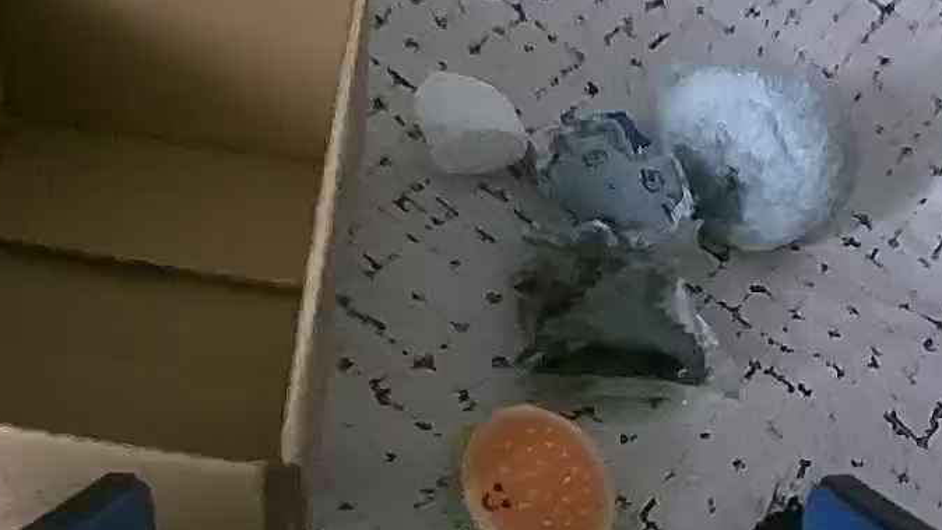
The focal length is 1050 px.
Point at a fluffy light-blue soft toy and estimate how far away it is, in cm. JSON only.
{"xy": [759, 140], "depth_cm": 41.0}
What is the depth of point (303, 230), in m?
0.404
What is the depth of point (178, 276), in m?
0.383
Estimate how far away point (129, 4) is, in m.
0.374
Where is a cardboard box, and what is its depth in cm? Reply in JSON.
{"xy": [60, 266], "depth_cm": 37.4}
